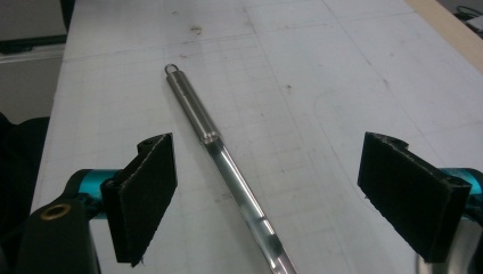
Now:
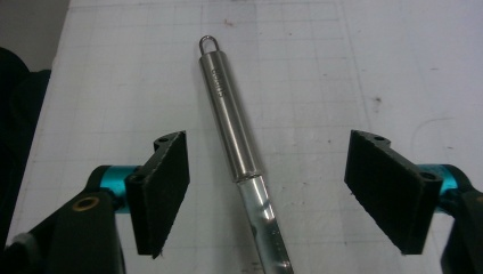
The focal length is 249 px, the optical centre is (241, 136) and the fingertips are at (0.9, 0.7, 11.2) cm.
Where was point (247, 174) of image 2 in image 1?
[207, 137]
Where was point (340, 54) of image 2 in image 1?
[260, 64]
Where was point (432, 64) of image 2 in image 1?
[318, 62]
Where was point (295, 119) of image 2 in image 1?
[237, 105]
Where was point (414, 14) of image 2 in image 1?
[303, 37]
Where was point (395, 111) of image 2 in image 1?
[300, 91]
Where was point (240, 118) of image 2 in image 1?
[200, 106]
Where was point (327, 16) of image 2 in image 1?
[249, 45]
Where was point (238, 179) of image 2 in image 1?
[202, 141]
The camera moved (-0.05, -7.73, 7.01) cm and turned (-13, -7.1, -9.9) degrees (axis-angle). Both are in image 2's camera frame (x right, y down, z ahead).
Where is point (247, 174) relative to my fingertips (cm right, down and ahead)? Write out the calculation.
Same point in image 1: (207, 137)
Lens distortion: small
With the camera's turn undone = (207, 137) rotated by (13, 7.1, 9.9) degrees = (243, 77)
Disparity in y = 77 - 174 = -97 px
Pixels from centre = 77 - 136 = -59 px
Depth = (focal length * move down - pixels from centre * move ahead) / disparity = (249 * (-7.73) - (-59) * 7.01) / (-97) = (-1924.77 - (-413.59)) / (-97) = -1511.18 / (-97) = 15.6 cm
Right of the camera = (x - centre x) * depth / focal length = (247 - 241) * 15.6 / 249 = 0.4 cm
Down from the camera = (y - centre y) * depth / focal length = (174 - 136) * 15.6 / 249 = 2.4 cm
From the fingertips = (right, down, depth) - fingertips = (0.4, 2.4, 15.6) - (0.9, 0.7, 11.2) = (-0.5, 1.7, 4.4) cm
Between the fingers? no
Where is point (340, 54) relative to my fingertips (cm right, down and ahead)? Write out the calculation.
Same point in image 1: (260, 64)
Lens distortion: small
With the camera's turn undone = (260, 64) rotated by (13, 7.1, 9.9) degrees = (314, 3)
Disparity in y = 3 - 54 = -51 px
Pixels from centre = 3 - 136 = -133 px
Depth = (focal length * move down - pixels from centre * move ahead) / disparity = (249 * (-7.73) - (-133) * 7.01) / (-51) = (-1924.77 - (-932.33)) / (-51) = -992.44 / (-51) = 19.5 cm
Right of the camera = (x - centre x) * depth / focal length = (340 - 241) * 19.5 / 249 = 7.8 cm
Down from the camera = (y - centre y) * depth / focal length = (54 - 136) * 19.5 / 249 = -6.4 cm
From the fingertips = (right, down, depth) - fingertips = (7.8, -6.4, 19.5) - (0.9, 0.7, 11.2) = (6.9, -7.1, 8.3) cm
Between the fingers? no
